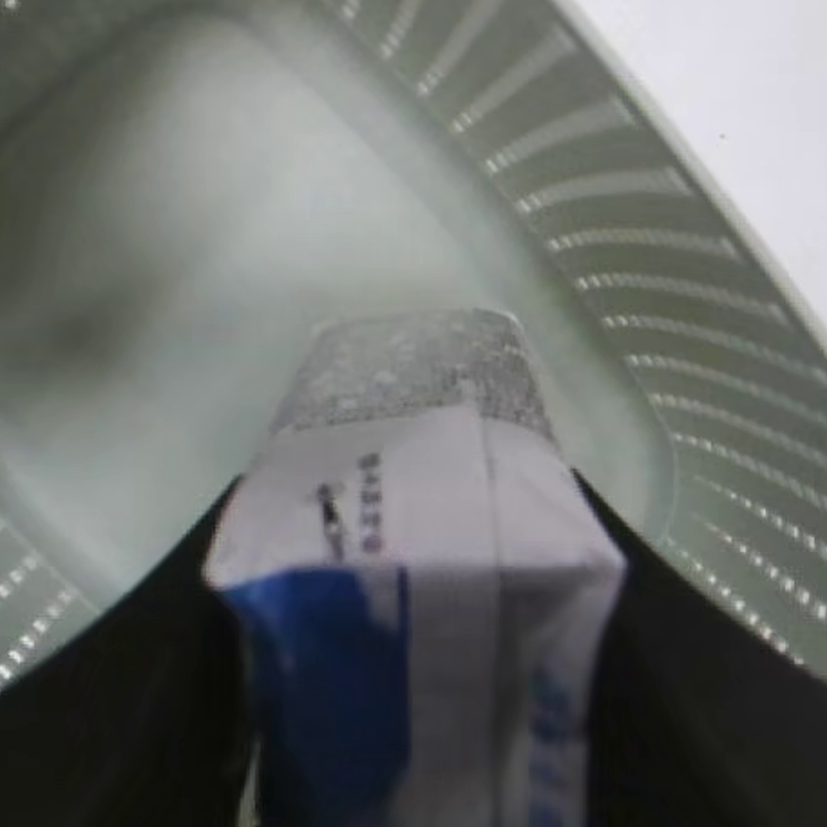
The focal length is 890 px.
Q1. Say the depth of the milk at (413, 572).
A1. ~3.3in

